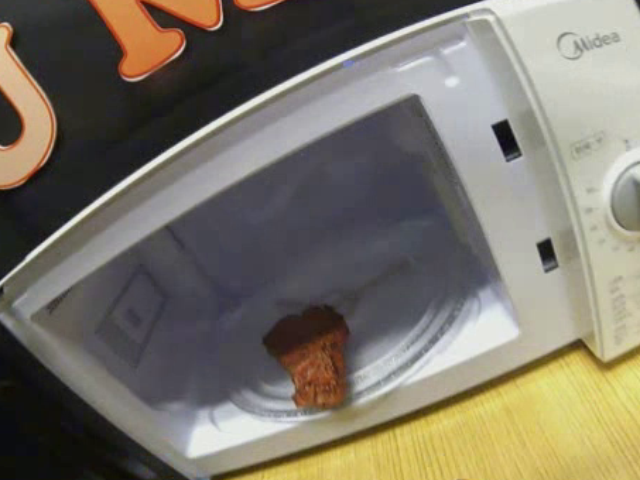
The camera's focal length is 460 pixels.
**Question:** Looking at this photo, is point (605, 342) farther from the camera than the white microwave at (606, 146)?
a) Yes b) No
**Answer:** a)

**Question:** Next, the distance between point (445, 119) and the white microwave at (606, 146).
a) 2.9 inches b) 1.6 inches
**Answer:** a)

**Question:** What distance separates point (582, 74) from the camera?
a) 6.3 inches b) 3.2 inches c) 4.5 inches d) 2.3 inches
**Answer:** a)

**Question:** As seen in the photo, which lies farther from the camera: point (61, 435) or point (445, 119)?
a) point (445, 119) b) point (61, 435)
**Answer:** b)

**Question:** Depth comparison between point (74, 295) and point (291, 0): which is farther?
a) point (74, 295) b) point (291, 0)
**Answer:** b)

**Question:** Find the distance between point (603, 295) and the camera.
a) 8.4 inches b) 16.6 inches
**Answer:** a)

